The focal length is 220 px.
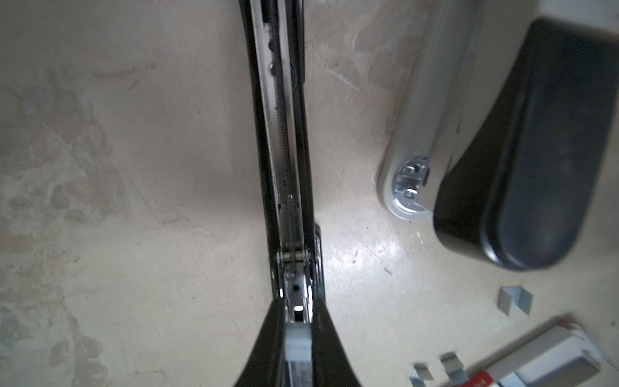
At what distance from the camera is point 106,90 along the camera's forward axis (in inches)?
4.59

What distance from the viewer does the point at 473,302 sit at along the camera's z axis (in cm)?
14.2

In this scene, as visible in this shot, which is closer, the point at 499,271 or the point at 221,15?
the point at 221,15

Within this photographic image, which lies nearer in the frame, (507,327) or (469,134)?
(469,134)

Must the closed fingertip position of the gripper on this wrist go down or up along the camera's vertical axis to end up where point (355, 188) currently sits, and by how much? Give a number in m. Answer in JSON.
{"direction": "up", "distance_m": 0.050}

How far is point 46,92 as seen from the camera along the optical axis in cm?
11.8

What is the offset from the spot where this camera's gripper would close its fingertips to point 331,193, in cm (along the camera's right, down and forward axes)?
(2.1, -4.7, 3.3)

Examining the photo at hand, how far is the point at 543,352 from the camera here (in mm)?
141

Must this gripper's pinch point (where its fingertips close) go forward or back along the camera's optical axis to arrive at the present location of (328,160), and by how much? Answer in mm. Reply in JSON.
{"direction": "forward", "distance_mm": 28}

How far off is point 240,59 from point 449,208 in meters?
0.112

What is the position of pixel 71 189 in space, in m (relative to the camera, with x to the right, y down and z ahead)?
(-0.136, 0.002, 0.130)

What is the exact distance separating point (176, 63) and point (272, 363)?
0.429ft

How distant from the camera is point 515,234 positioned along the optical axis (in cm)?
5.8

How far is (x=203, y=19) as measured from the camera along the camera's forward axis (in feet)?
0.352

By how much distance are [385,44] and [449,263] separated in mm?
126

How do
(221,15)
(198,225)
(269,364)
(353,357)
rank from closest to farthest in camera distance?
(269,364)
(221,15)
(198,225)
(353,357)

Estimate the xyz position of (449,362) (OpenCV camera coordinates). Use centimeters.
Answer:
(10.7, 11.6, 15.2)

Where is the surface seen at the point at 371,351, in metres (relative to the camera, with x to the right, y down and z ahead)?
(0.053, 0.109, 0.153)

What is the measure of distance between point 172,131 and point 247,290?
0.337ft

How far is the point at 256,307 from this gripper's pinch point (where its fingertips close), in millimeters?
64

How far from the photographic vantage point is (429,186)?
0.097m

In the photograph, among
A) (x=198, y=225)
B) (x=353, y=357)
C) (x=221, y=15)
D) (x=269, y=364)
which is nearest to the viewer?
(x=269, y=364)

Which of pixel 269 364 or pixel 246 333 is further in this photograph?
pixel 246 333

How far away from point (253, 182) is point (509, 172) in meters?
0.107

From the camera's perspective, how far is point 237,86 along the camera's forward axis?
0.114 metres

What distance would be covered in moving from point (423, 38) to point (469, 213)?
0.088 m

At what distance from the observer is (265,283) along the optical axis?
0.466ft
